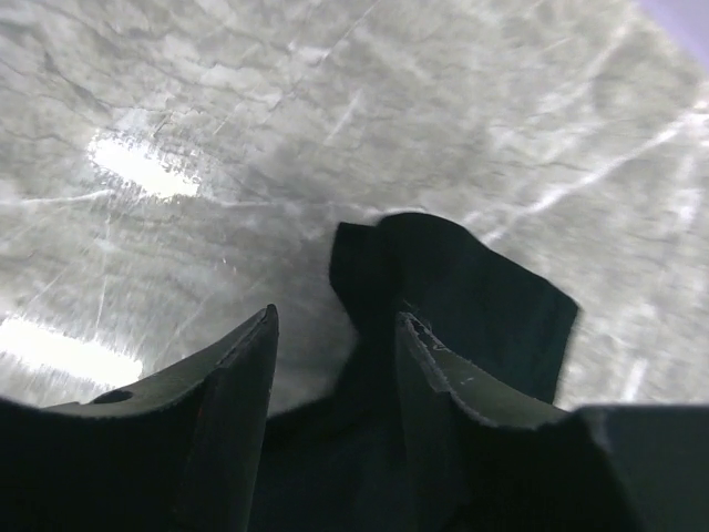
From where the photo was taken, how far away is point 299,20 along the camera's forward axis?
18.2 centimetres

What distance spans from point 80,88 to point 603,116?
9.90 inches

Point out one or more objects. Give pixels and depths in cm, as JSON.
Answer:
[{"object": "dark sleeve", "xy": [465, 293], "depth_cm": 21.8}]

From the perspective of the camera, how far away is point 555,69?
22.3cm

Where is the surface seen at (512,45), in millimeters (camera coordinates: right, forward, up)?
(79, 213, 111)

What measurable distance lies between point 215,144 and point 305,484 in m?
0.155

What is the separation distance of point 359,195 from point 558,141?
115 mm

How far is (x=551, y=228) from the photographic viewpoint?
234mm

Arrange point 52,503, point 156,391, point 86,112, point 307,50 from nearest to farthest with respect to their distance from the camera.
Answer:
point 52,503 < point 156,391 < point 86,112 < point 307,50

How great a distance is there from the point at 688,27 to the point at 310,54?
0.720 feet

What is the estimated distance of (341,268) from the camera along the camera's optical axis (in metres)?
0.201

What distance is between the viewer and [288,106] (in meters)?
0.185

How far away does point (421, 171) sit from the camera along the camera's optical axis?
0.207 m

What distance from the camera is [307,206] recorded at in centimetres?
19.3

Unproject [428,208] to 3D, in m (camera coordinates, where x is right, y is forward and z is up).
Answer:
(0.037, 0.211, 0.029)

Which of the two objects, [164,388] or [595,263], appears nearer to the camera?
[164,388]

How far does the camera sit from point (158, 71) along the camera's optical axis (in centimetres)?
16.9
